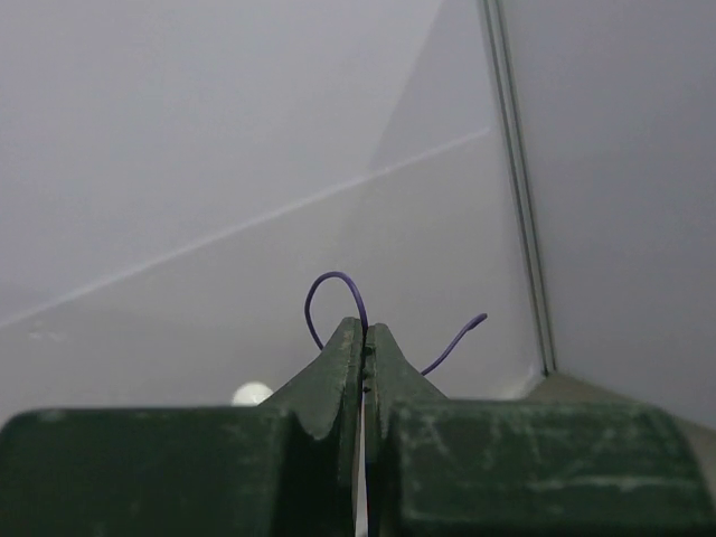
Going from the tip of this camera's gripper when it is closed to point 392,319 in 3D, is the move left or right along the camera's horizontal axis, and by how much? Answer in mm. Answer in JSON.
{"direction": "right", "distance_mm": 57}

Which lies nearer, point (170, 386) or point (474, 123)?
point (170, 386)

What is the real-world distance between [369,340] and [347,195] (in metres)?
0.664

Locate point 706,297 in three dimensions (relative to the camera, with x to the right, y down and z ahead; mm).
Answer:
(576, 47, 778)

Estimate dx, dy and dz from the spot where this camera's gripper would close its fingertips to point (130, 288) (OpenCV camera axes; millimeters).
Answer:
(-289, 6, 468)

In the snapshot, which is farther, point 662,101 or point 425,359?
point 425,359

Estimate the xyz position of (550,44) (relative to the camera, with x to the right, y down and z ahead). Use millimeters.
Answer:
(334, -388, 826)

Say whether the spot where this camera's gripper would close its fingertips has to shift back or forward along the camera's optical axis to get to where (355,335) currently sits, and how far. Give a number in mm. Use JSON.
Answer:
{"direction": "back", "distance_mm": 20}

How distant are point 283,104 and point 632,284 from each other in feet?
2.279

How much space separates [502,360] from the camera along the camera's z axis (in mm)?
1053

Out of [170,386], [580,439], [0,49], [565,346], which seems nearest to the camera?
[580,439]

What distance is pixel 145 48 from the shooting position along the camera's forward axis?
0.585 m

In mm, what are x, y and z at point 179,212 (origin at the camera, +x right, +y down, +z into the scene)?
(-233, -74, 637)

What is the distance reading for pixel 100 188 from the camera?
1.913ft

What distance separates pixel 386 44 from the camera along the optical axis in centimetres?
77.1

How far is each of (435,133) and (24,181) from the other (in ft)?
2.020

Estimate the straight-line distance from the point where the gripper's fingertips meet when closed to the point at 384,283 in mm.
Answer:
692

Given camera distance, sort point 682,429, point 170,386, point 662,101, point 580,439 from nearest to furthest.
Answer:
point 580,439 < point 170,386 < point 662,101 < point 682,429

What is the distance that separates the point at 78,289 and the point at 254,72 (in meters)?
0.360

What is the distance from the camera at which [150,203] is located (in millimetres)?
615

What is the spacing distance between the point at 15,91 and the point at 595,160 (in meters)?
0.850

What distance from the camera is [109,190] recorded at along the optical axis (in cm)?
58.8

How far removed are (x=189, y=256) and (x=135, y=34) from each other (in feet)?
0.905

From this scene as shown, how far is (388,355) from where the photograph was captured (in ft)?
0.366

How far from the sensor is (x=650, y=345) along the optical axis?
89.6 cm

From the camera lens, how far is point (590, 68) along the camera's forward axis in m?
0.788

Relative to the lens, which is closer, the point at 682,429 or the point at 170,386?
the point at 170,386
